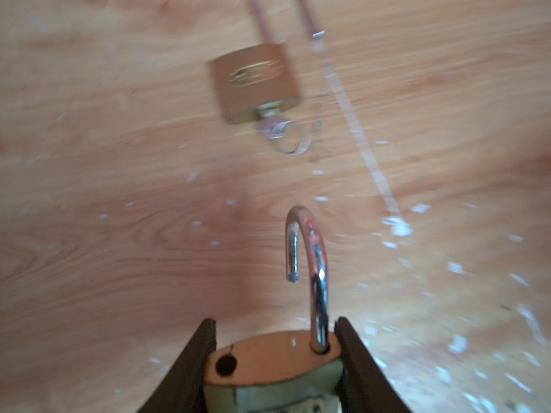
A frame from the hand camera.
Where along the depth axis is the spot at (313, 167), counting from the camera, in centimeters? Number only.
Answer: 17.1
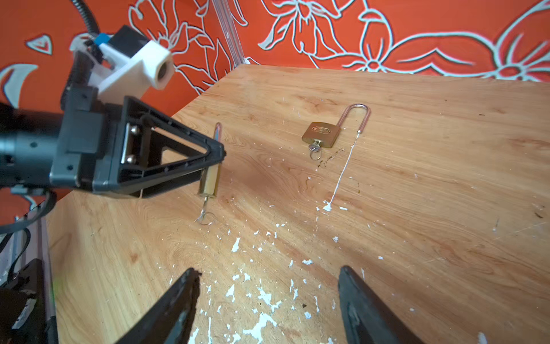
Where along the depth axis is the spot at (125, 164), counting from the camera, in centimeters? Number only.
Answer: 13.3
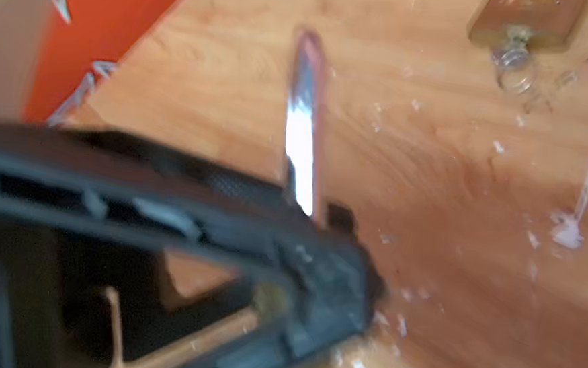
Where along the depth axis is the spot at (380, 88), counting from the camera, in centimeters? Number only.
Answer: 31.6
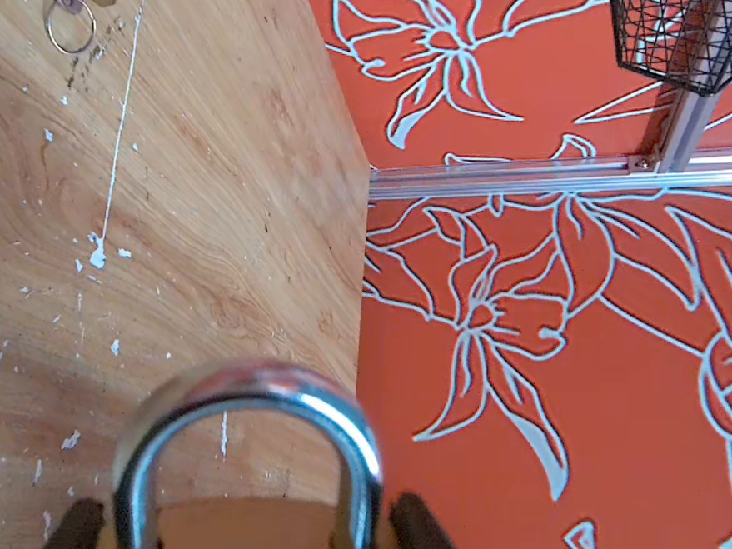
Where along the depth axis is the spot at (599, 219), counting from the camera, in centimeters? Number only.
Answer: 86.9
